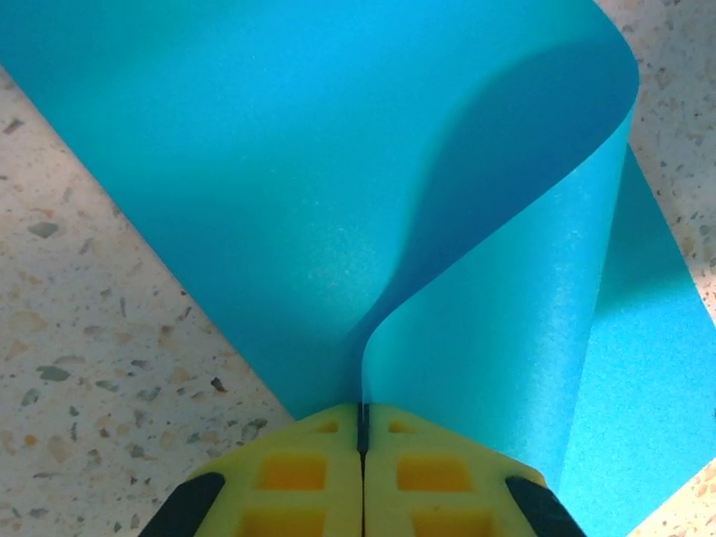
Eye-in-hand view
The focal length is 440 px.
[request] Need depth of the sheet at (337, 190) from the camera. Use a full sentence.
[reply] The estimated depth of the sheet at (337, 190) from the camera is 9 centimeters.
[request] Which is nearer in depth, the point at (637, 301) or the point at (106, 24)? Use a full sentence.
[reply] Of the point at (637, 301) and the point at (106, 24), nearest the camera position is the point at (106, 24).
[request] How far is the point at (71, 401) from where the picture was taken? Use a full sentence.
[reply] Measured from the camera, the point at (71, 401) is 8 centimeters away.
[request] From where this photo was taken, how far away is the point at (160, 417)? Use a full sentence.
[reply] From where the picture was taken, the point at (160, 417) is about 9 centimeters away.
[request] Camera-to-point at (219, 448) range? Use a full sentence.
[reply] The camera is separated from the point at (219, 448) by 9 centimeters.
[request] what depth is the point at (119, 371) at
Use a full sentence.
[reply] Along the camera's viewing axis, the point at (119, 371) is 8 centimeters out.
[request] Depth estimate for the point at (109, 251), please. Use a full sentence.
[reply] From where the picture was taken, the point at (109, 251) is about 8 centimeters away.
